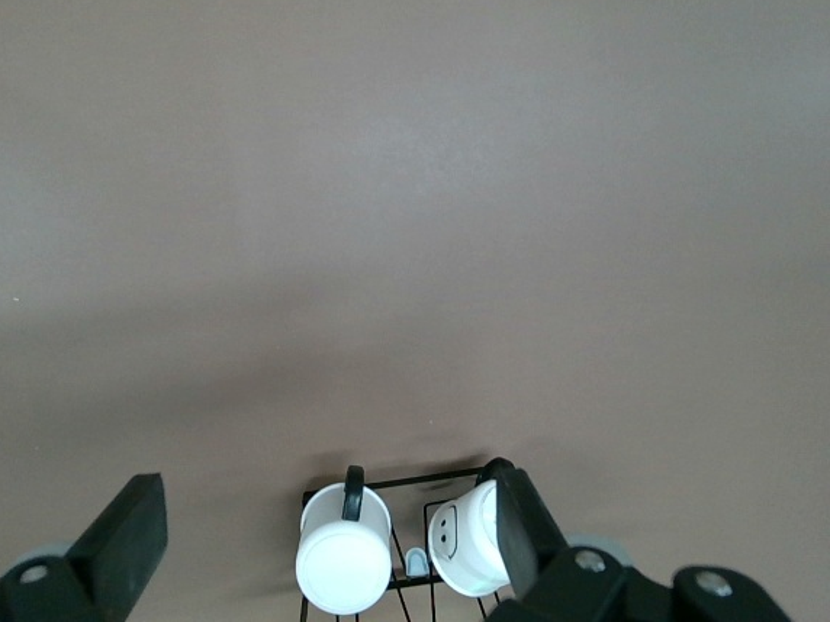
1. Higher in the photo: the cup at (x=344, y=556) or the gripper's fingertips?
the gripper's fingertips
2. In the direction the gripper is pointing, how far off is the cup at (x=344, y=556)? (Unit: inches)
approximately 12.6 inches
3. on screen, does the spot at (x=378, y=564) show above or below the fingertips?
below
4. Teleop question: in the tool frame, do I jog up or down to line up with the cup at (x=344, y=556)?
down
